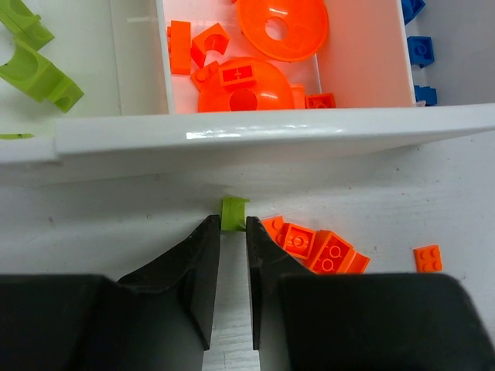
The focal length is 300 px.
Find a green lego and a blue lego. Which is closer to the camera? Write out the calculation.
Green lego: at (28, 71), depth ≈ 11.6 cm
Blue lego: at (420, 45), depth ≈ 18.2 cm
Comparison: 11.6 < 18.2
Closer to the camera: green lego
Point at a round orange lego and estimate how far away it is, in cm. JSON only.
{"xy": [303, 18], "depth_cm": 15.2}
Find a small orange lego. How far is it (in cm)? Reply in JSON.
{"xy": [427, 256], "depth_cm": 18.3}
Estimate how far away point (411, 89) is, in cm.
11.0
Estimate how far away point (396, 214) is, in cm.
18.4
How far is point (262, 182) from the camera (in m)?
0.165
